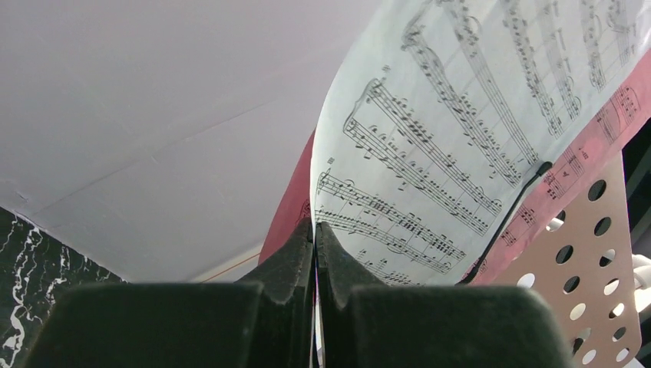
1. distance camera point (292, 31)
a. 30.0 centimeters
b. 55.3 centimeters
b
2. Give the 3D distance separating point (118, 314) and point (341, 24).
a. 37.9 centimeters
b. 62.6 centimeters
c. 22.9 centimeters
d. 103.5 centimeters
b
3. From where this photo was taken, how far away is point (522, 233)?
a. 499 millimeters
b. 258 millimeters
b
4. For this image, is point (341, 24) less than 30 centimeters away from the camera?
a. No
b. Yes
a
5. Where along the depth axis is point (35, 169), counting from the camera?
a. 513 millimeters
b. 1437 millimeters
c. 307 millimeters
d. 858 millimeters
a
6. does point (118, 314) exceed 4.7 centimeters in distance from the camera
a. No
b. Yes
a
